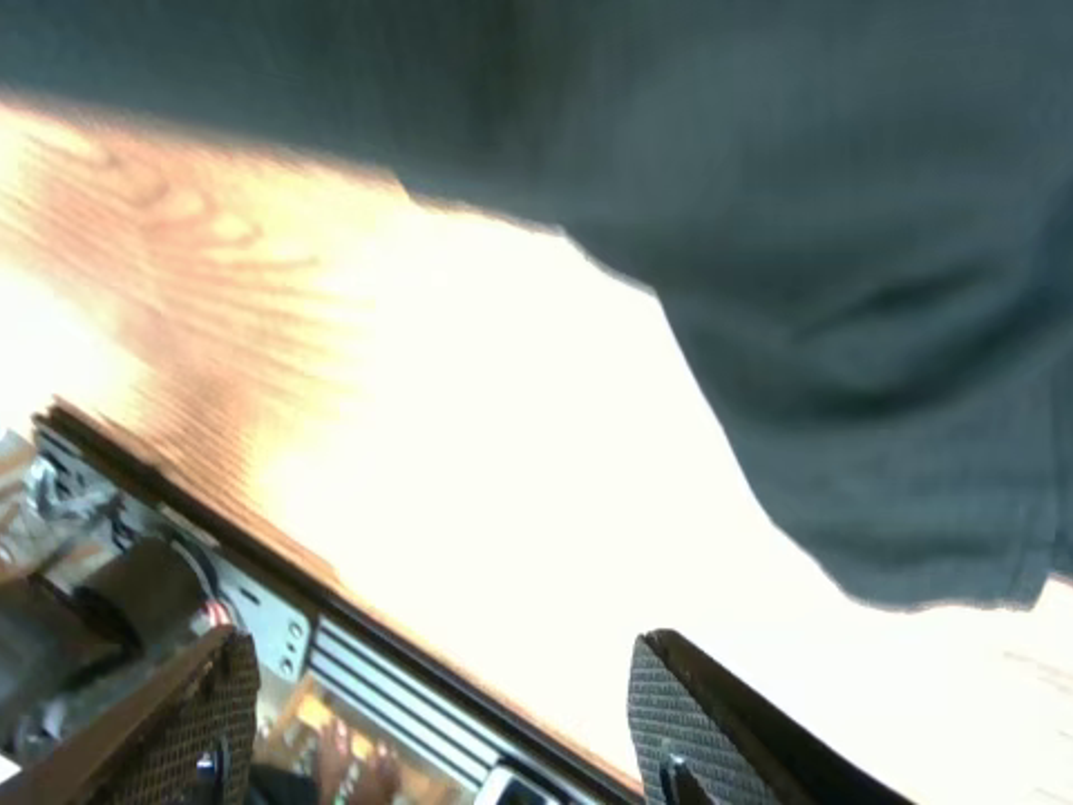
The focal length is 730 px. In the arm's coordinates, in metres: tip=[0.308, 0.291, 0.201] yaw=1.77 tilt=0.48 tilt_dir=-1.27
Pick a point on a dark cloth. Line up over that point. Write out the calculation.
Dark cloth: at (861, 171)
Going straight down, the gripper lands at: (707, 271)
Offset right in the picture ≈ 0.039 m
Offset up in the picture ≈ 0.038 m
Picture right, in the arm's axes = (cos(yaw), sin(yaw)) = (cos(1.77), sin(1.77)) = (-0.198, 0.980)
Picture up, in the arm's axes = (-sin(yaw), cos(yaw)) = (-0.980, -0.198)
Move = offset right * picture right + offset up * picture up = 0.039 * (-0.198, 0.980) + 0.038 * (-0.980, -0.198) = (-0.045, 0.031) m
New position = tip + move = (0.308, 0.291) + (-0.045, 0.031) = (0.263, 0.322) m
Distance to move = sqrt((-0.045)^2 + 0.031^2) = 0.055 m
Lined up to begin with (within 0.02 m)? 0.055 >= 0.02, so no
